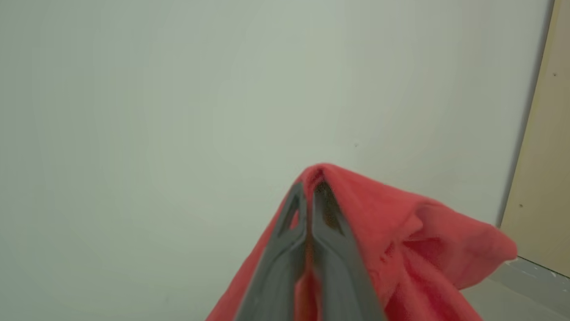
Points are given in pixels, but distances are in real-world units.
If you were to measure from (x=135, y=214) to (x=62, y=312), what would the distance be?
15.2cm

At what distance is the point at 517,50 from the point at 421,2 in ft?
1.719

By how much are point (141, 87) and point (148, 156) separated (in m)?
0.088

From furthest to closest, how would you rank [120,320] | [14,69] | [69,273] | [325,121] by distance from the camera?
[325,121]
[120,320]
[69,273]
[14,69]

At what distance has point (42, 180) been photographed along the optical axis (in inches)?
13.78

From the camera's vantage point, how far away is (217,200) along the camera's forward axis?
471mm

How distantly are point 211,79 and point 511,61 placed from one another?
98.0cm

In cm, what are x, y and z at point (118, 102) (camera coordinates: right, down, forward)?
(-20.3, -7.1, 38.1)

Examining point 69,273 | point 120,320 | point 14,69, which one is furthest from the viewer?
point 120,320

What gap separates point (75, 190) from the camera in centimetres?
36.9

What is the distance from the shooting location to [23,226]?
34.6 cm

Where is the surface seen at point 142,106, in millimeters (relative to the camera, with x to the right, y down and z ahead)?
(-181, -68, 396)

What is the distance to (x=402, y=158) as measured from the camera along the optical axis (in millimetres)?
708

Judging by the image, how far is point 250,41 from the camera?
1.502 feet

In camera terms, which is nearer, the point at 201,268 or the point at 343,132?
the point at 201,268

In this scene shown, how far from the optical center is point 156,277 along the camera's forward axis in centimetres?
43.7

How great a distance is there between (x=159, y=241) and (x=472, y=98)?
0.879m

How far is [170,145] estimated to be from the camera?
1.381 feet

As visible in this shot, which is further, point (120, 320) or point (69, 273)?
point (120, 320)

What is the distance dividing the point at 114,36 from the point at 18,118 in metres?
0.137

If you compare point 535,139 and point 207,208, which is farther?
point 535,139

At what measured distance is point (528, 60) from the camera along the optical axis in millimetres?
922

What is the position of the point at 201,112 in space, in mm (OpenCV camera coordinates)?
(-118, -67, 437)
